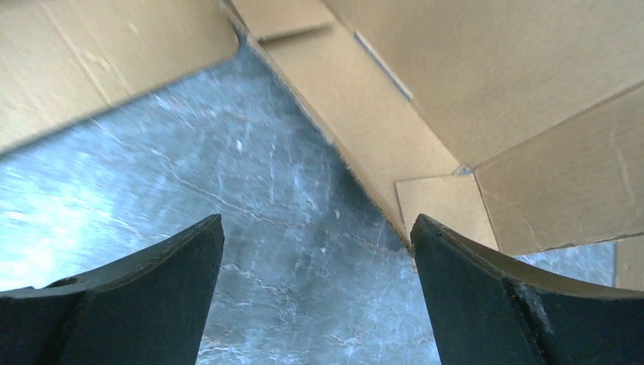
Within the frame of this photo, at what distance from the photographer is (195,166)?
0.18m

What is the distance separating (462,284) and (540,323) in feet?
0.11

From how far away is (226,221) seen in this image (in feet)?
0.60

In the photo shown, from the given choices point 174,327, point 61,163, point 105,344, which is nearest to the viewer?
point 105,344

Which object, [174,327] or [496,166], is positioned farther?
[496,166]

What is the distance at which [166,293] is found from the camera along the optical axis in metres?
0.09

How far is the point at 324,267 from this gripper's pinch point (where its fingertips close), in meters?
0.06

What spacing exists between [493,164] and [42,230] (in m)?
0.24

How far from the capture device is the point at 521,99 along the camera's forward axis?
168 mm

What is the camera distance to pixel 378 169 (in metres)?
0.20

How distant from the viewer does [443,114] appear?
207 millimetres

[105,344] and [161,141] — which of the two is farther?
[161,141]

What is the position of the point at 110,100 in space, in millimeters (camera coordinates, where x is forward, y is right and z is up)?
(174, -112, 44)

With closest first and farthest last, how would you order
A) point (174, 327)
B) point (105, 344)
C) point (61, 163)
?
point (105, 344) → point (174, 327) → point (61, 163)

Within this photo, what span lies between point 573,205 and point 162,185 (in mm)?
210

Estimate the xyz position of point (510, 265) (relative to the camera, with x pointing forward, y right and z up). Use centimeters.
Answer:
(8.7, 5.1, -2.2)

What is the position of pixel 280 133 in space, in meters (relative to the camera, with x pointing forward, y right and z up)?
(0.204, -0.025, 0.031)

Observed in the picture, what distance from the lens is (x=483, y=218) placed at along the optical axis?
0.20 m

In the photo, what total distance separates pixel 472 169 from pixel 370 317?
0.11 meters

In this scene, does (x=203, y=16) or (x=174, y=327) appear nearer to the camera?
(x=174, y=327)

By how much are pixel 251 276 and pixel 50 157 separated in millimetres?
117

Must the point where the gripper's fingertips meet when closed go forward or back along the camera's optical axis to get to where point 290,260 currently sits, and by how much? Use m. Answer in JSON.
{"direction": "forward", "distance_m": 0.043}

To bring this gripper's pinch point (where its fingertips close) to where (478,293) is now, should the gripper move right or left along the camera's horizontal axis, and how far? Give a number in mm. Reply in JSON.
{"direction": "right", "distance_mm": 44}

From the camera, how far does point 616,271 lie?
29.1cm

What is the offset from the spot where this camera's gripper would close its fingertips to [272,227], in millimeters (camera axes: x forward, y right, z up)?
(43, -27, -9)

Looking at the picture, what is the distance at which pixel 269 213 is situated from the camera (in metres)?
0.19

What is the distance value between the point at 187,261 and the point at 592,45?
182 mm
